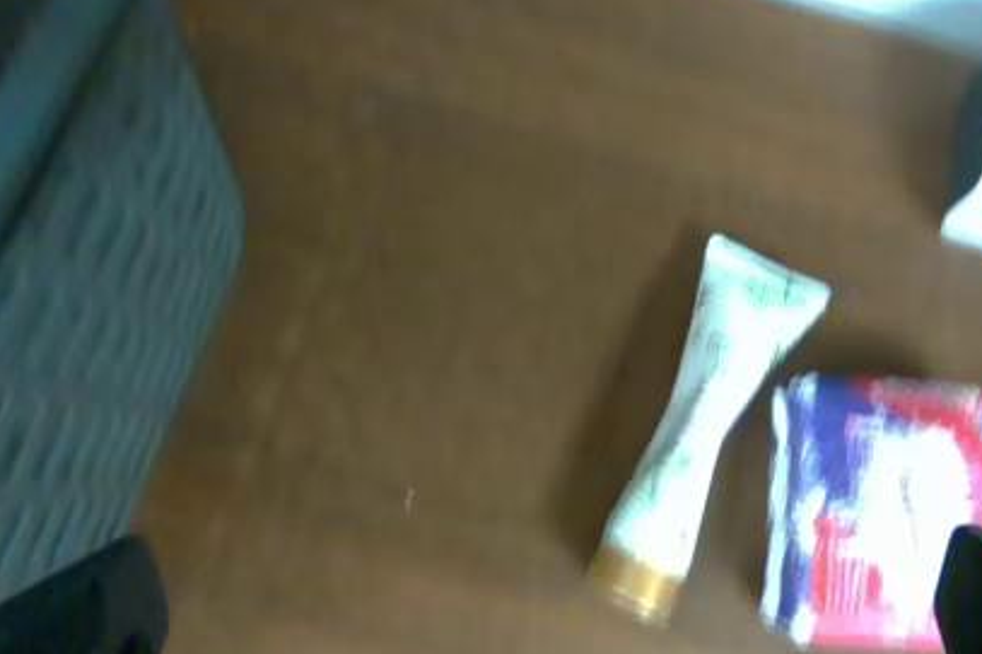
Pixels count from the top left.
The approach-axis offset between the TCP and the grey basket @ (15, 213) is 104mm.
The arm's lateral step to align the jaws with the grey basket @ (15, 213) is 128mm left.
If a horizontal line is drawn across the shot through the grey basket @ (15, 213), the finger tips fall below it.
